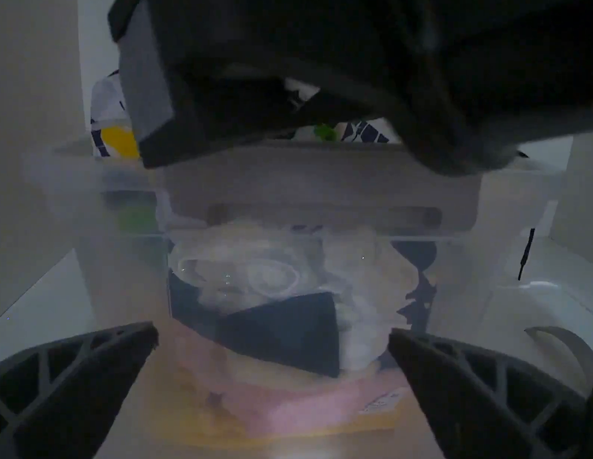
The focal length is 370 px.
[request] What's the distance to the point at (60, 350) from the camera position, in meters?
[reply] About 0.077 m from the camera.
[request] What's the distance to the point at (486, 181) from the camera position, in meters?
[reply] About 0.163 m from the camera.
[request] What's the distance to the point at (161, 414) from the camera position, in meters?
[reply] About 0.240 m from the camera.
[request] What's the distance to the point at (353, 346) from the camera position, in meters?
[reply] About 0.218 m from the camera.
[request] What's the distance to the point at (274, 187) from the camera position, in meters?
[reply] About 0.144 m from the camera.
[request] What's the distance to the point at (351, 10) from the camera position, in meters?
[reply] About 0.061 m from the camera.
